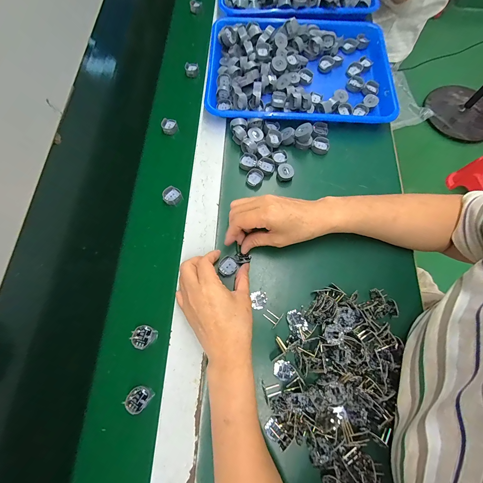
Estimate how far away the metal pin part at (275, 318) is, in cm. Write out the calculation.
Endpoints: (266, 309), (280, 320)
Physical span ≈ 2.5 cm
Span in pixels = √((280 - 266)² + (320 - 309)²) = 18 px
Focal length ≈ 250 px
Depth = focal length × physical span / span in pixels = 250 × 2.5 / 18 = 34.7 cm
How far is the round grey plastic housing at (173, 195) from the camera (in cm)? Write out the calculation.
Endpoints: (162, 195), (182, 195)
Physical span ≈ 3.3 cm
Span in pixels = 182 - 162 = 20 px
Depth = focal length × physical span / span in pixels = 250 × 3.3 / 20 = 41.2 cm
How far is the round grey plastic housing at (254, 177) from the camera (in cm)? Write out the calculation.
Endpoints: (254, 168), (254, 187)
Physical span ≈ 3.2 cm
Span in pixels = 187 - 168 = 19 px
Depth = focal length × physical span / span in pixels = 250 × 3.2 / 19 = 42.1 cm
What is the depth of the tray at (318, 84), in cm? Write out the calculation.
Endpoints: (206, 68), (392, 75)
Physical span ≈ 34.6 cm
Span in pixels = √((392 - 206)² + (75 - 68)²) = 186 px
Depth = focal length × physical span / span in pixels = 250 × 34.6 / 186 = 46.5 cm
